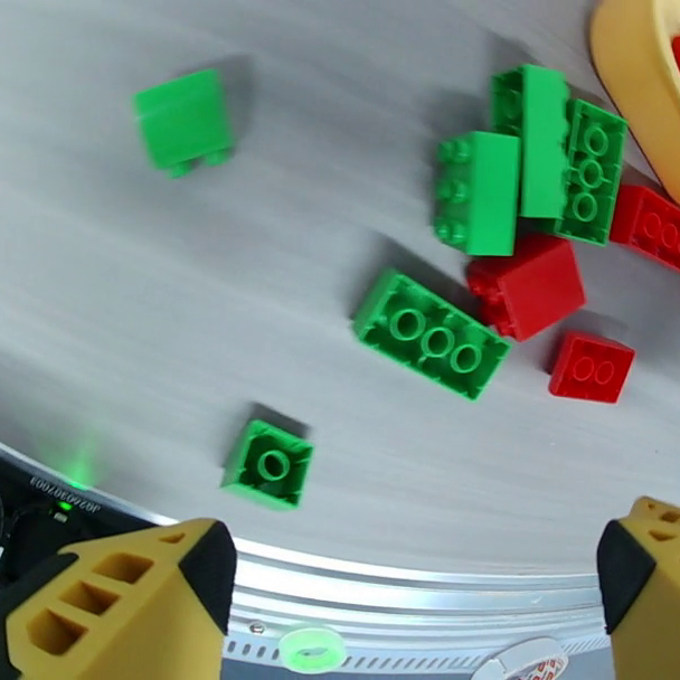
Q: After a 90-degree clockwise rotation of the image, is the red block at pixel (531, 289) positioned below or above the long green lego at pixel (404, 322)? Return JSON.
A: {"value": "below"}
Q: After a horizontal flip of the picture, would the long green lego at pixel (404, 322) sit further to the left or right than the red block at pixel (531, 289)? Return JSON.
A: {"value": "right"}
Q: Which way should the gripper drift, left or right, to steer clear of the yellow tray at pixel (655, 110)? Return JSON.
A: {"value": "left"}
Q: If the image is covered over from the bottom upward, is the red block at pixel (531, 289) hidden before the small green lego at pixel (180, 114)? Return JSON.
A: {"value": "yes"}
